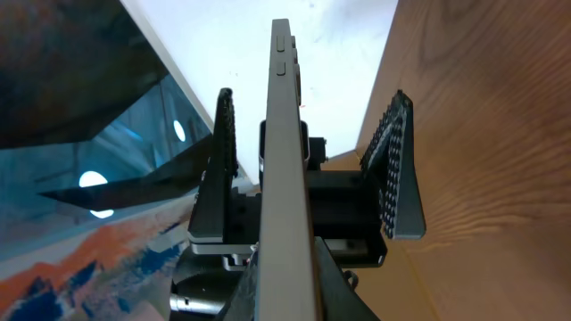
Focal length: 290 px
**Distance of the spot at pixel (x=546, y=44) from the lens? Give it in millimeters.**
254

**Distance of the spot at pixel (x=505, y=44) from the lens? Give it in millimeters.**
291

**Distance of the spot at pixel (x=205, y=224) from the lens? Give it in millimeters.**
146

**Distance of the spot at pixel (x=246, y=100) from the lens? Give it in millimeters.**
549

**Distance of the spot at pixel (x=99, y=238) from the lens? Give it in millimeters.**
1006

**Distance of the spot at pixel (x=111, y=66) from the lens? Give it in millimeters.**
782

